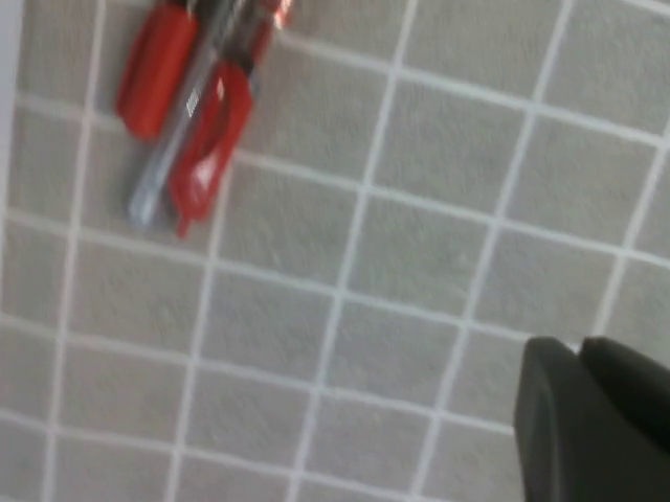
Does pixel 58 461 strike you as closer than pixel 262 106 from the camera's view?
No

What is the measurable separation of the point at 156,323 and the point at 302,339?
0.183 feet

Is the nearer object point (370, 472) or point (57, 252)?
point (57, 252)

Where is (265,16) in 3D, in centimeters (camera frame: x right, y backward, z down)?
(-2.0, -20.7, -7.9)

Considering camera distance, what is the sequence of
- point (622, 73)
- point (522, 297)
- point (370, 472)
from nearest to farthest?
point (622, 73)
point (522, 297)
point (370, 472)

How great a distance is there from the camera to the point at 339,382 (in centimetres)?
25.0

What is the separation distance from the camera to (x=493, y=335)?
0.799 feet

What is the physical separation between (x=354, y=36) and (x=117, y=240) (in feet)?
0.36

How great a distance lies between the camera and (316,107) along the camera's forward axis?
8.59 inches

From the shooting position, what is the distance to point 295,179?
22.6 centimetres

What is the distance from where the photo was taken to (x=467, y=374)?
0.25 m

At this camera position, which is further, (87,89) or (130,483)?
(130,483)

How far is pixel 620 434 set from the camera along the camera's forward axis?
6.0cm

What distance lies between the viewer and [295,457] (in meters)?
0.26

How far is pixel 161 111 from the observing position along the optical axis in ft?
0.69

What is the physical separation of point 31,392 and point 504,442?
18.9 cm

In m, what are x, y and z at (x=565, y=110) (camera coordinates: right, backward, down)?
(0.082, -0.218, -0.051)

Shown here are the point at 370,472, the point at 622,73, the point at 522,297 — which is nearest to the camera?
the point at 622,73

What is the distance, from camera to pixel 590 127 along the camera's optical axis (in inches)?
8.66

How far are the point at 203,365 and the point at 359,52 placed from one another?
0.429ft

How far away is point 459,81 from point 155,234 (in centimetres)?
12.0

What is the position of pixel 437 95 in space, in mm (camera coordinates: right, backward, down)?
(38, -217, -56)

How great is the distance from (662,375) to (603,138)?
0.15 metres
